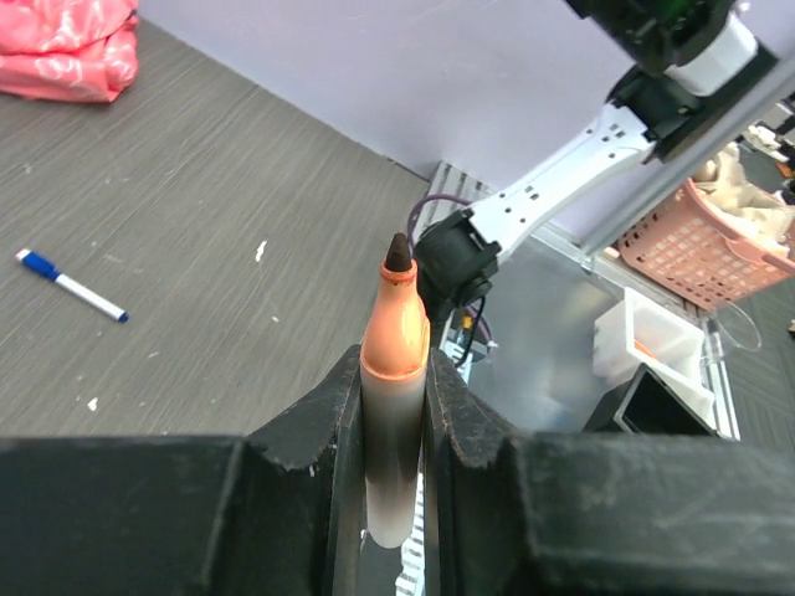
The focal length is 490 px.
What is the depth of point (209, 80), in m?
0.69
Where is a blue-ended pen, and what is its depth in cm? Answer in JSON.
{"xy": [34, 261], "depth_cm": 43.8}
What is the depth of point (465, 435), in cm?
8.0
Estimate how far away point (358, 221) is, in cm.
66.1
